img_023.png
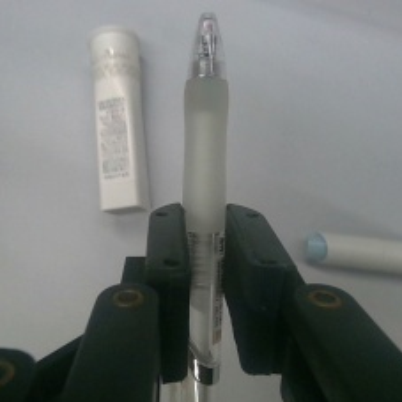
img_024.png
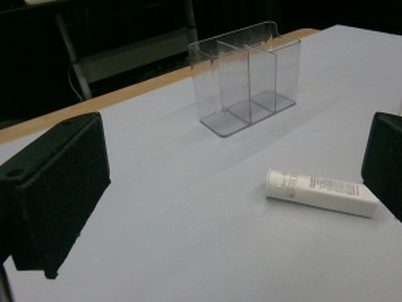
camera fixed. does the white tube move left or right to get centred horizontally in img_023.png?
Right.
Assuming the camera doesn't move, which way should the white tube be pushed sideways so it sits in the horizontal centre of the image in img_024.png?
Left.
